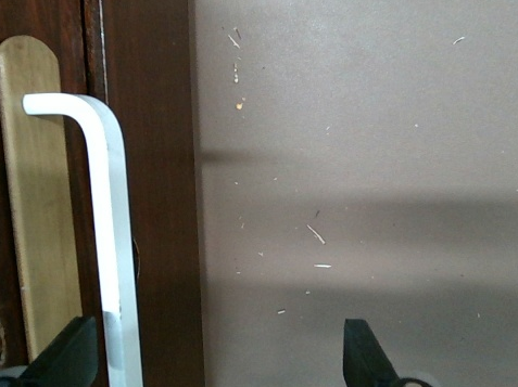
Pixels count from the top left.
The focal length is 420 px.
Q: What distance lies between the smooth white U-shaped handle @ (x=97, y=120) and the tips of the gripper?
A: 0.092 m
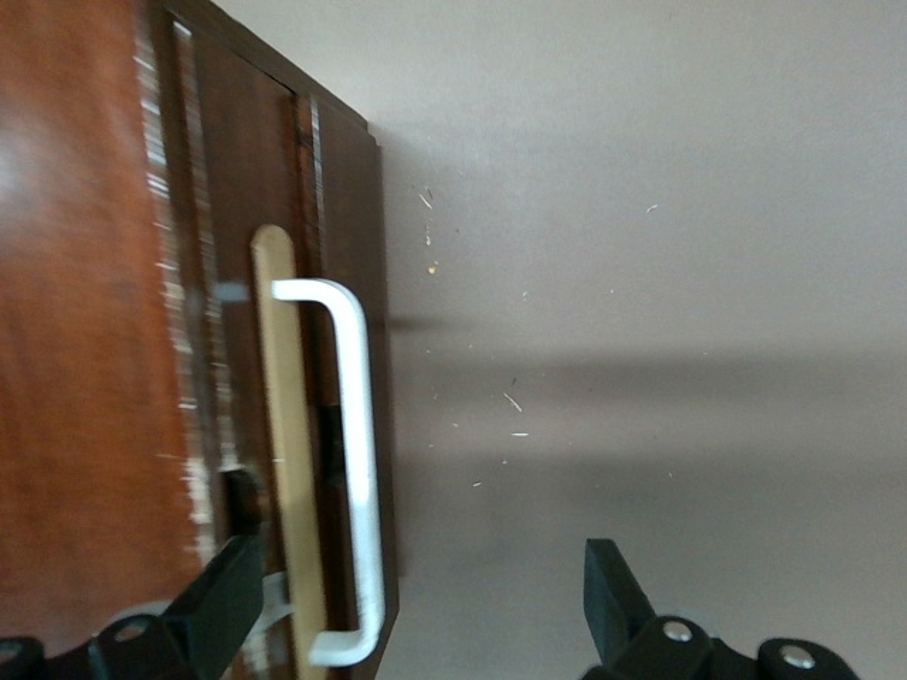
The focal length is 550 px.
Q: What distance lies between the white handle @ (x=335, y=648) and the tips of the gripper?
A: 0.101 m
